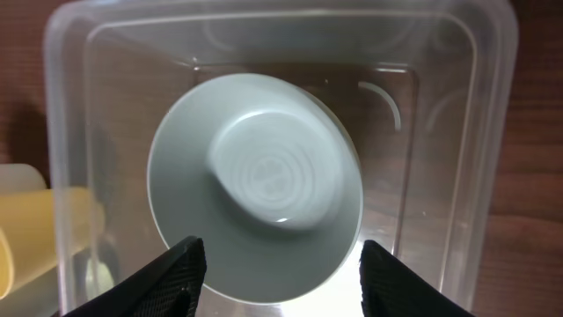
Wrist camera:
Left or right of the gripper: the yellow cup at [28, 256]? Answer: left
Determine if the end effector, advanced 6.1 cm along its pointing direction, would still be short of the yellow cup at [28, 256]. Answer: yes
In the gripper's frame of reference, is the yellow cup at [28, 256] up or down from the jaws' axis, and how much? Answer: down 7.3 cm
